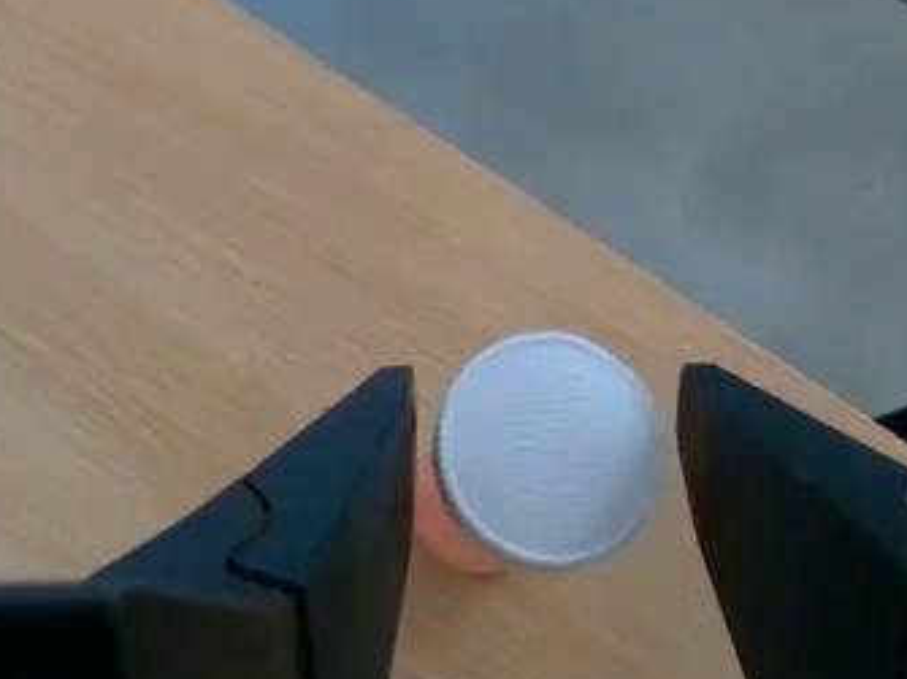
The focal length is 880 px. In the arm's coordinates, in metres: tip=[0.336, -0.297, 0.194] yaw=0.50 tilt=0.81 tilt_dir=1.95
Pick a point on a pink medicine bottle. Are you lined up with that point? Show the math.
Pink medicine bottle: pixel (542, 450)
Where the gripper would land if lowered straight down: (561, 400)
Gap right in the picture ≈ -0.005 m
Gap up in the picture ≈ -0.009 m
Picture right, in the arm's axes = (cos(yaw), sin(yaw)) = (cos(0.50), sin(0.50)) = (0.878, 0.479)
Picture up, in the arm's axes = (-sin(yaw), cos(yaw)) = (-0.479, 0.878)
Move = gap right · picture right + gap up · picture up = -0.005 · (0.878, 0.479) + (-0.009) · (-0.479, 0.878) = (0.000, -0.010) m
Goal = tip + move = (0.336, -0.297) + (0.000, -0.010) = (0.336, -0.307) m
Distance to move = √(0.000² + (-0.010)²) = 0.010 m
Lined up (within 0.02 m)? 0.010 < 0.02, so yes
